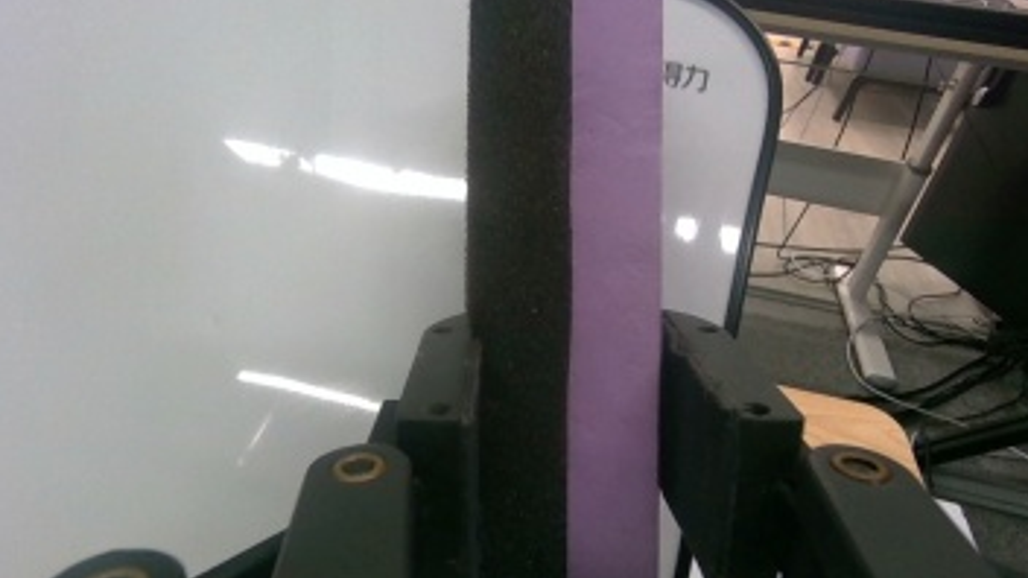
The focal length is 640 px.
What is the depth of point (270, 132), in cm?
16.1
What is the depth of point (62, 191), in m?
0.163
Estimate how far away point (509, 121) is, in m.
0.092
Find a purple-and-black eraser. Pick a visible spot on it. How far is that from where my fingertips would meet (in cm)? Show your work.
Where the fingertips would meet: pixel (563, 366), depth ≈ 11.2 cm
Purple-and-black eraser: pixel (565, 272), depth ≈ 9.2 cm
Ahead = object depth - fingertip depth = 9.2 - 11.2 = -2.0 cm
Right of the fingertips ≈ -0.1 cm
Down from the fingertips ≈ -1.5 cm
Straight-line distance = √(ahead² + right² + down²) = √((-2.0)² + (-0.1)² + (-1.5)²) = 2.5 cm
